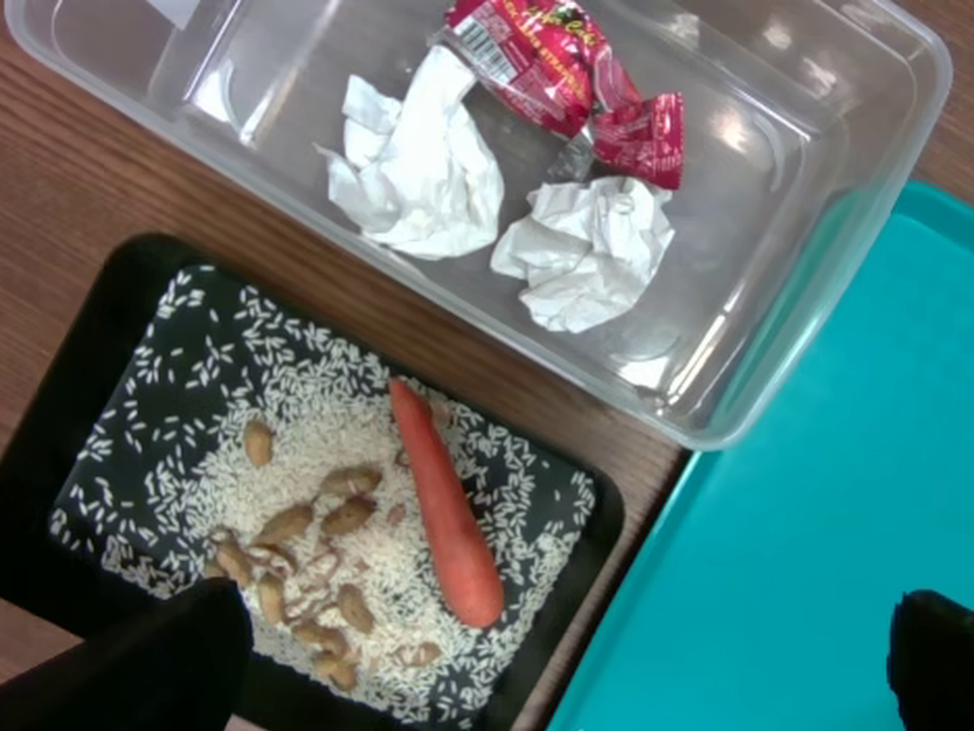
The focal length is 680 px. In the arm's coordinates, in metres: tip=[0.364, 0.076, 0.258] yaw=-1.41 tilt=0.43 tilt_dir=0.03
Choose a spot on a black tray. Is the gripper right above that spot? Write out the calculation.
Black tray: at (26, 569)
Going straight down, the gripper lands at: (541, 426)
Gap right in the picture ≈ -0.264 m
Gap up in the picture ≈ -0.075 m
Picture right, in the arm's axes = (cos(yaw), sin(yaw)) = (cos(-1.41), sin(-1.41)) = (0.160, -0.987)
Picture up, in the arm's axes = (-sin(yaw), cos(yaw)) = (0.987, 0.160)
Move = gap right × picture right + gap up × picture up = -0.264 × (0.160, -0.987) + (-0.075) × (0.987, 0.160) = (-0.116, 0.249) m
Target = tip + move = (0.364, 0.076) + (-0.116, 0.249) = (0.248, 0.325) m
Length of the move = √((-0.116)² + 0.249²) = 0.275 m
Lined up (within 0.02 m)? 0.275 ≥ 0.02, so no
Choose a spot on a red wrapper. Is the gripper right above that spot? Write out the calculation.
Red wrapper: at (531, 42)
Going straight down, the gripper lands at: (541, 426)
Gap right in the picture ≈ -0.007 m
Gap up in the picture ≈ 0.184 m
Picture right, in the arm's axes = (cos(yaw), sin(yaw)) = (cos(-1.41), sin(-1.41)) = (0.160, -0.987)
Picture up, in the arm's axes = (-sin(yaw), cos(yaw)) = (0.987, 0.160)
Move = gap right × picture right + gap up × picture up = -0.007 × (0.160, -0.987) + 0.184 × (0.987, 0.160) = (0.180, 0.036) m
Target = tip + move = (0.364, 0.076) + (0.180, 0.036) = (0.544, 0.112) m
Length of the move = √(0.180² + 0.036²) = 0.184 m
Lined up (within 0.02 m)? 0.184 ≥ 0.02, so no
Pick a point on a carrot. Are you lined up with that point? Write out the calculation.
Carrot: at (467, 565)
Going straight down, the gripper lands at: (541, 426)
Gap right in the picture ≈ -0.036 m
Gap up in the picture ≈ -0.065 m
Picture right, in the arm's axes = (cos(yaw), sin(yaw)) = (cos(-1.41), sin(-1.41)) = (0.160, -0.987)
Picture up, in the arm's axes = (-sin(yaw), cos(yaw)) = (0.987, 0.160)
Move = gap right × picture right + gap up × picture up = -0.036 × (0.160, -0.987) + (-0.065) × (0.987, 0.160) = (-0.070, 0.025) m
Target = tip + move = (0.364, 0.076) + (-0.070, 0.025) = (0.294, 0.101) m
Length of the move = √((-0.070)² + 0.025²) = 0.074 m
Lined up (within 0.02 m)? 0.074 ≥ 0.02, so no
